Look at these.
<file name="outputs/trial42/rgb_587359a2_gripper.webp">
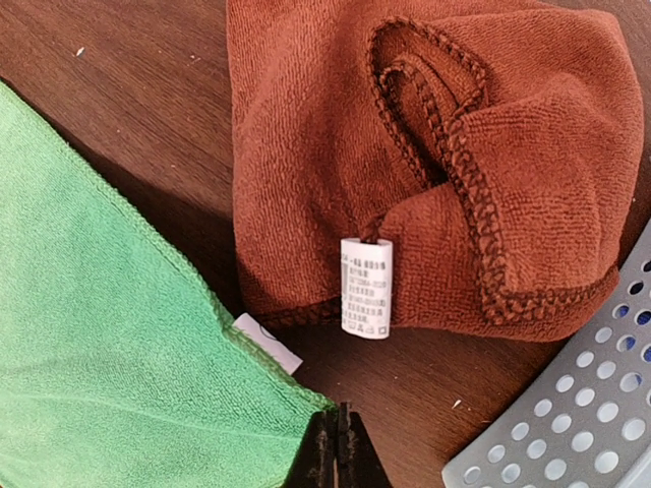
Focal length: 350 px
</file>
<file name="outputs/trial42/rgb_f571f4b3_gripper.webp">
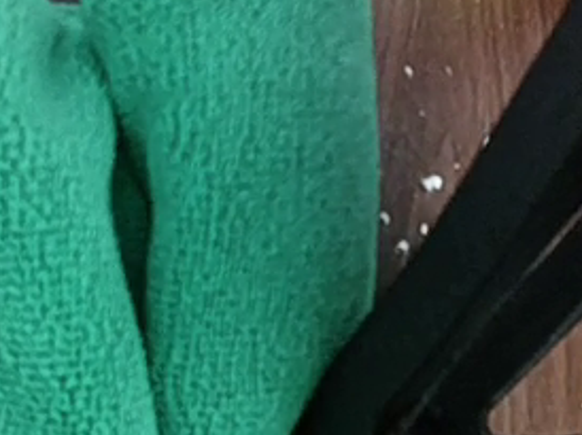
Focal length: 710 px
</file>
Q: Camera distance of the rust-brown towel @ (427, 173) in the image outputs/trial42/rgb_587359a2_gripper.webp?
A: 0.109 metres, roughly.
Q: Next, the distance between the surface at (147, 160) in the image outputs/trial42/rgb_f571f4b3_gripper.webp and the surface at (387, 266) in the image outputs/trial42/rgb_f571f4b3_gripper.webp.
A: My estimate is 0.074 metres.
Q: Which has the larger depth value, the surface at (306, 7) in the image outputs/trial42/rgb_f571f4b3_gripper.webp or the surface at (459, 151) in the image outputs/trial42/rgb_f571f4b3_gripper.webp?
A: The surface at (459, 151) in the image outputs/trial42/rgb_f571f4b3_gripper.webp, by depth.
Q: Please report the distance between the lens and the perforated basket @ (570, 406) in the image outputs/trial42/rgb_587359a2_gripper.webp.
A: Close to 0.109 metres.
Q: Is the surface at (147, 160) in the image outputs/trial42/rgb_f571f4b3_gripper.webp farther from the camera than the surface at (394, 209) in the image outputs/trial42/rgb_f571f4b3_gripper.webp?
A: no
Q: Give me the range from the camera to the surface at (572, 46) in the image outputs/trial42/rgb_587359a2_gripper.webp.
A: Its depth is about 0.096 metres.
